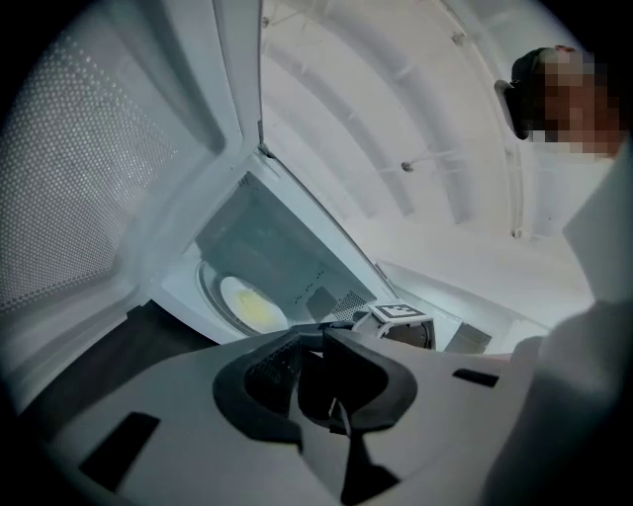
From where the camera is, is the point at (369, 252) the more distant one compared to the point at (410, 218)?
yes
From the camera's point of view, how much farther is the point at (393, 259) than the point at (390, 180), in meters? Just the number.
0.47
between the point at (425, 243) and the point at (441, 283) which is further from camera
point at (425, 243)
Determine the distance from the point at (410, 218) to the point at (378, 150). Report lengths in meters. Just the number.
1.74
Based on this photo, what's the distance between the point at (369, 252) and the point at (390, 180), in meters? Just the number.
1.96
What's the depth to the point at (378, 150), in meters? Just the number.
2.45
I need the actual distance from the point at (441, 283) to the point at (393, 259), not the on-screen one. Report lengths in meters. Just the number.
1.19
